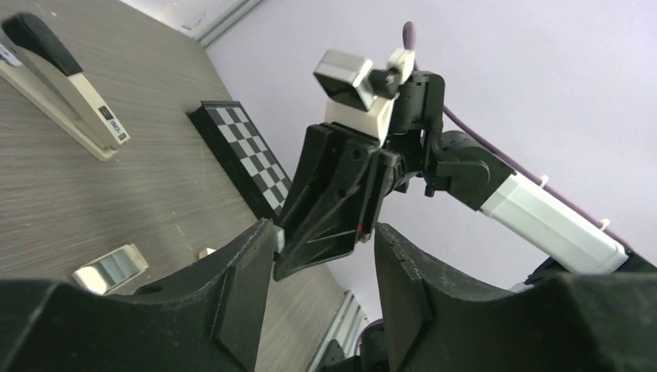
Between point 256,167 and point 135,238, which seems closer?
point 135,238

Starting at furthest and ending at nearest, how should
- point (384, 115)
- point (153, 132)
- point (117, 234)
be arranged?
1. point (153, 132)
2. point (117, 234)
3. point (384, 115)

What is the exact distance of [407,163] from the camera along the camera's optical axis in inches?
13.28

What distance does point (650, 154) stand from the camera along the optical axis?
0.641m

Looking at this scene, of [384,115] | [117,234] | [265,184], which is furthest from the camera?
[265,184]

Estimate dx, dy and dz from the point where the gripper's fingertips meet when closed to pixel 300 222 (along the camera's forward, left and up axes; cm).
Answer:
(12.0, 2.0, -0.9)

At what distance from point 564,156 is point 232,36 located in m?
0.798

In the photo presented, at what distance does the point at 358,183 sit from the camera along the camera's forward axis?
264 mm

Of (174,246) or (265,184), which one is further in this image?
(265,184)

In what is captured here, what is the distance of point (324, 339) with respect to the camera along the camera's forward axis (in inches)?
23.45

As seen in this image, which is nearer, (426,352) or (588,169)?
(426,352)

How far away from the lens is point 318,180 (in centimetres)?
27.7

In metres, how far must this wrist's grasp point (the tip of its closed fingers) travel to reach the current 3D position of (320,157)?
0.129

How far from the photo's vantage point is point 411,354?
0.083 meters

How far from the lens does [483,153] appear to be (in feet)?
1.074

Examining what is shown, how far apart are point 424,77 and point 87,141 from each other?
36.3 centimetres

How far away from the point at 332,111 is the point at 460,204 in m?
0.542

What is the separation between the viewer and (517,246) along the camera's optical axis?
2.324ft

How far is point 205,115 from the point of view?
22.92 inches

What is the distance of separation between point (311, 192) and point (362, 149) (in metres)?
0.056

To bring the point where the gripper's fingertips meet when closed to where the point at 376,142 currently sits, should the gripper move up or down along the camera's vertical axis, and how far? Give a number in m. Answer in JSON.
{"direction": "up", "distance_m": 0.054}

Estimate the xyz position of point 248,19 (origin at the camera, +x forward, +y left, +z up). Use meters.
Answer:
(0.810, 0.195, 0.410)

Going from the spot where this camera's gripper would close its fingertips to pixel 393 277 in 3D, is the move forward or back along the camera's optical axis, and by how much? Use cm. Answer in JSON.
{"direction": "back", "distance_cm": 4.5}

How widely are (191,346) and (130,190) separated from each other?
1.293ft

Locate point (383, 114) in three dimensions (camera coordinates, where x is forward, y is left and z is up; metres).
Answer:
(0.267, -0.044, 0.059)

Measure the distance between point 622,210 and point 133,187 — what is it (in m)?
0.864

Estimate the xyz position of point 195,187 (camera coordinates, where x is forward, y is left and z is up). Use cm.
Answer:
(50.3, 20.0, 0.2)
